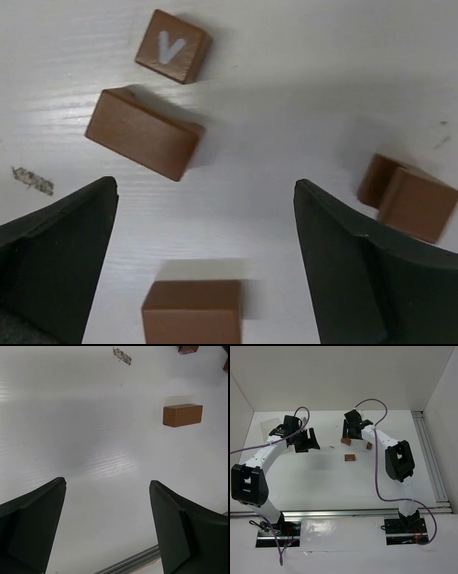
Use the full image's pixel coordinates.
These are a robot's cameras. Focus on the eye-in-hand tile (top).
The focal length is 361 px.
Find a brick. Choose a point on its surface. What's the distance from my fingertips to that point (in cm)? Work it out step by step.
Where the fingertips would meet: pixel (203, 186), depth: about 14.9 cm
Brick: pixel (192, 315), depth: about 21.1 cm
Ahead = object depth - fingertip depth = 21.1 - 14.9 = 6.2 cm
Right of the fingertips: about -0.9 cm
Down from the fingertips: about 8.4 cm
Straight-line distance = sqrt(ahead^2 + right^2 + down^2) = sqrt(6.2^2 + (-0.9)^2 + 8.4^2) = 10.5 cm
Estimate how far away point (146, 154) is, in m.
0.197
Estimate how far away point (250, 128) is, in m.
0.219
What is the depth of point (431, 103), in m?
0.207
